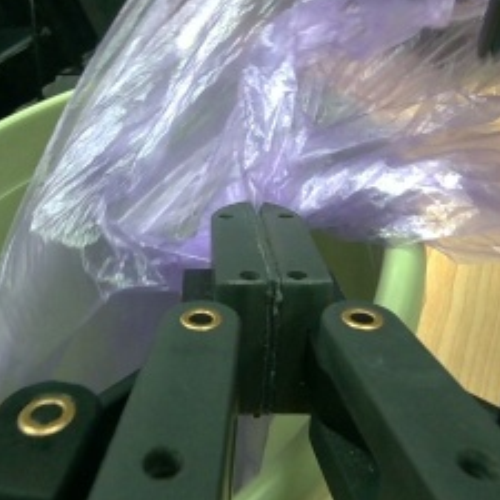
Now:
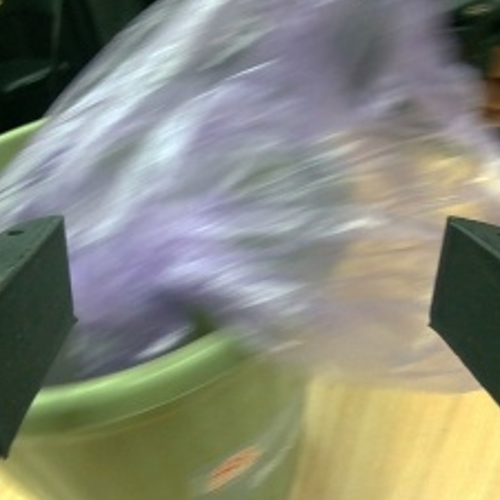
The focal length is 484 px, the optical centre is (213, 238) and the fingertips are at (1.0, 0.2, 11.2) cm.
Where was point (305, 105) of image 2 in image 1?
[440, 67]
